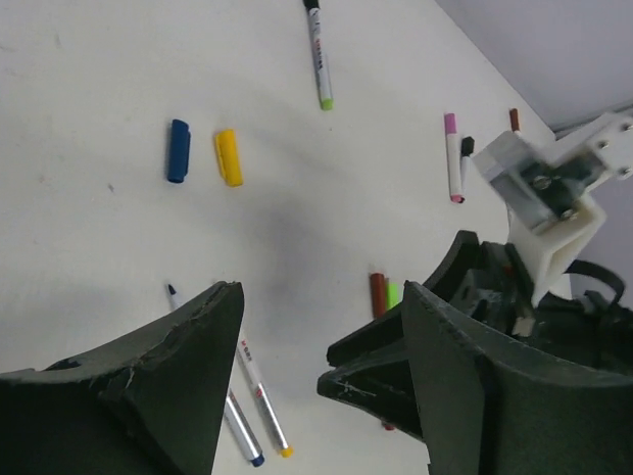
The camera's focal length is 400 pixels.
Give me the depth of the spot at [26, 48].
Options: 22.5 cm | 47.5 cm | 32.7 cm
22.5 cm
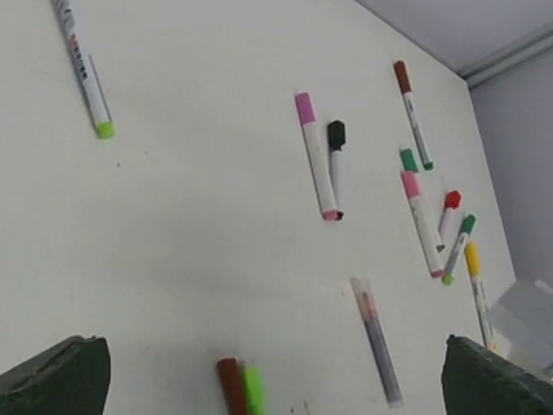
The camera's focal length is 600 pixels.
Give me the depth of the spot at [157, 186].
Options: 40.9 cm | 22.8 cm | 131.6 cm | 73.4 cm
40.9 cm
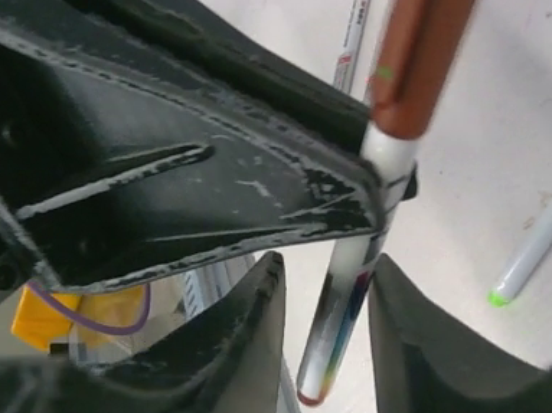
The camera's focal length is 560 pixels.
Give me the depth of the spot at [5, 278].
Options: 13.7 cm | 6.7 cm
13.7 cm
